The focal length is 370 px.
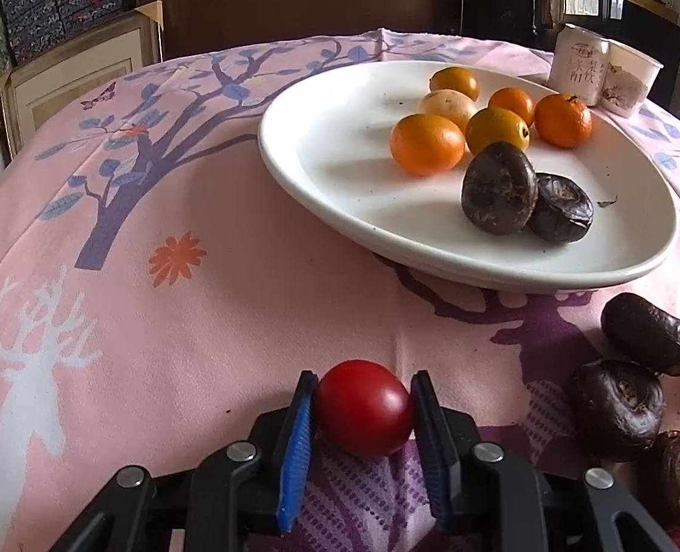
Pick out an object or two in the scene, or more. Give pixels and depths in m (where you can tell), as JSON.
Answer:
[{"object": "white oval plate", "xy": [321, 180]}, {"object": "small red tomato", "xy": [364, 409], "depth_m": 0.097}, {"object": "pink printed tablecloth", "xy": [158, 318], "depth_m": 0.149}]

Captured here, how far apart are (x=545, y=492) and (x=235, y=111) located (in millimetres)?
321

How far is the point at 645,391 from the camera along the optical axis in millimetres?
95

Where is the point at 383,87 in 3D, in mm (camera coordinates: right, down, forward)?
(33, -153, 271)

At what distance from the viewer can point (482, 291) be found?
15.3 centimetres

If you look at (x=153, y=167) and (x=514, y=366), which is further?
(x=153, y=167)

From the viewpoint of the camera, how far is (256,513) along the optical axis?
2.41 inches

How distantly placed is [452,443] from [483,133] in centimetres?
17.3

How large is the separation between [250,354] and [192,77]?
0.38m

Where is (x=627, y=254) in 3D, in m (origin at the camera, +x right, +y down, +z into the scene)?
(0.143, -0.013, 0.144)

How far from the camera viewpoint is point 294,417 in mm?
89

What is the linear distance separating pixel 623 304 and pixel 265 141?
0.17 metres

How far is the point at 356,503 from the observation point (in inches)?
3.96

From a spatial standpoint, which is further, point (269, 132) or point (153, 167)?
point (153, 167)

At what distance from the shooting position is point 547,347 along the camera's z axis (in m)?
0.13

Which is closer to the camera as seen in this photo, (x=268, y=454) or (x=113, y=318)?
(x=268, y=454)

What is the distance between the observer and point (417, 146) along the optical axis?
18.0 cm

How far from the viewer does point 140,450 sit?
111mm
